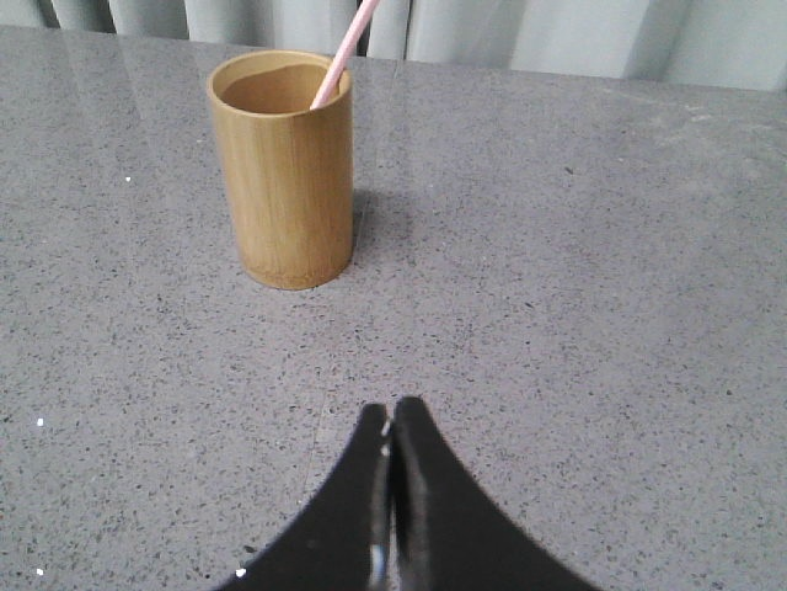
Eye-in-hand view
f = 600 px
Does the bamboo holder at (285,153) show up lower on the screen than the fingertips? No.
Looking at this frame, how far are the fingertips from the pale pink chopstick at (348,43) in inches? Distance is 11.2 inches.
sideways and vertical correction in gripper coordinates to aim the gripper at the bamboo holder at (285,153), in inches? Move the gripper 2.4 inches left and 0.8 inches up.
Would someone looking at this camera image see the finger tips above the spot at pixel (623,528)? Yes.
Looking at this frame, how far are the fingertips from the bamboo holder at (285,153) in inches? Distance is 9.5 inches.
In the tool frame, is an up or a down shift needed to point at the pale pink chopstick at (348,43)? Move up.
